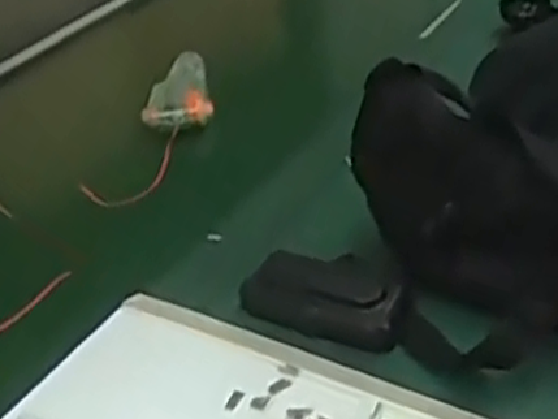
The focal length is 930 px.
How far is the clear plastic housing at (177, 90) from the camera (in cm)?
86.6
